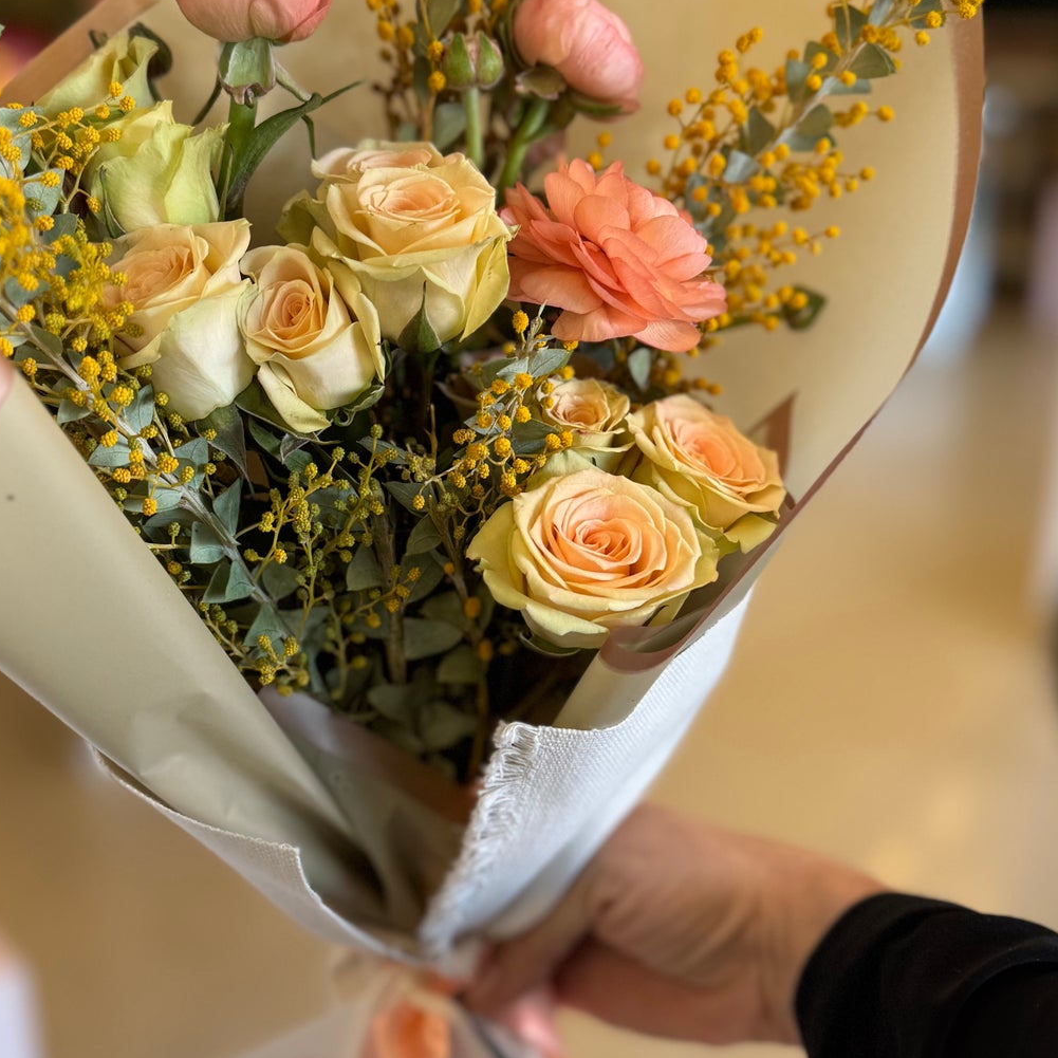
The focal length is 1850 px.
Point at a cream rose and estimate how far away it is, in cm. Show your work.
Location: (593, 556)
Endpoints: (470, 556), (717, 554)
Apparent size = sqrt((717 - 470)^2 + (556 - 554)^2) = 247 px
True size ≈ 5.4 cm
Depth = focal length * true size / apparent size = 1850 * 5.4 / 247 = 40.4 cm
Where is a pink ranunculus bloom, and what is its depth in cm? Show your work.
Location: (611, 259)
Endpoints: (505, 200), (712, 316)
Apparent size = sqrt((712 - 505)^2 + (316 - 200)^2) = 237 px
True size ≈ 5.2 cm
Depth = focal length * true size / apparent size = 1850 * 5.2 / 237 = 40.6 cm
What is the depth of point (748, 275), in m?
0.452
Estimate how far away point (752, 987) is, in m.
0.555
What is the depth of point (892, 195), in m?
0.454
